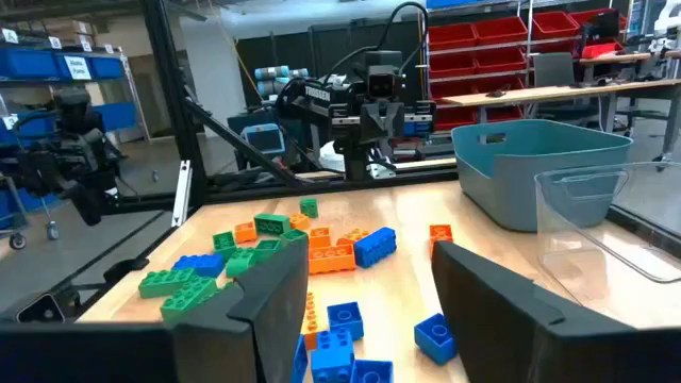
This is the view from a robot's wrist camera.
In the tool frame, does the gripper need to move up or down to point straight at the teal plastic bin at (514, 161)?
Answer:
Down.
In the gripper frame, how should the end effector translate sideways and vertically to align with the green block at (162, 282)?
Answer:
24.3 cm to the left, 20.6 cm down.
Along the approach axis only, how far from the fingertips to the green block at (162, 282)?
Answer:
27.7 cm.
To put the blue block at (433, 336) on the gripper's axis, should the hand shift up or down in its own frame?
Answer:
Down.
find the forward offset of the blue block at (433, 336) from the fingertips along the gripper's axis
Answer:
14.4 cm.
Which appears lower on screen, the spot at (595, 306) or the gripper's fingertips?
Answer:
The spot at (595, 306).
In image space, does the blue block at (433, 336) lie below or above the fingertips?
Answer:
Below.
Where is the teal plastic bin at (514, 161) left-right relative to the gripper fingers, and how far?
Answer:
21.5 cm to the right.
